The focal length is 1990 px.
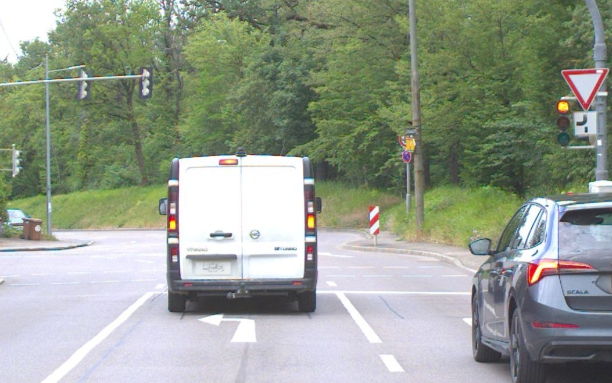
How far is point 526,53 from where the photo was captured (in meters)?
61.9

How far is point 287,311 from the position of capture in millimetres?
26153

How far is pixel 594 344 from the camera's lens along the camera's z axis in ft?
45.0

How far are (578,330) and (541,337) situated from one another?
81cm

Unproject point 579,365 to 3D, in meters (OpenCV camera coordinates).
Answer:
(1.89, 1.20, 13.82)

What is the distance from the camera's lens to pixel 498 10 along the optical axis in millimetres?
60888

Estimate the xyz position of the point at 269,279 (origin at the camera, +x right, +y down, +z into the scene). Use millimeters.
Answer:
(-436, 1051, 24051)

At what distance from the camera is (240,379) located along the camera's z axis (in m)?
16.5

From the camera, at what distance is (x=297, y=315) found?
25390 millimetres

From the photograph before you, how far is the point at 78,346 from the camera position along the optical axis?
20.0m

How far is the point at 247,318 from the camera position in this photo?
81.6 feet

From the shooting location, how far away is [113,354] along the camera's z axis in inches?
748

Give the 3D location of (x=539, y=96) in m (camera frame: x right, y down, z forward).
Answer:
(7.16, -2.88, 61.44)

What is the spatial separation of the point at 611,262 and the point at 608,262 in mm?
21

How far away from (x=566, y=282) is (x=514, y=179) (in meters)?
48.0
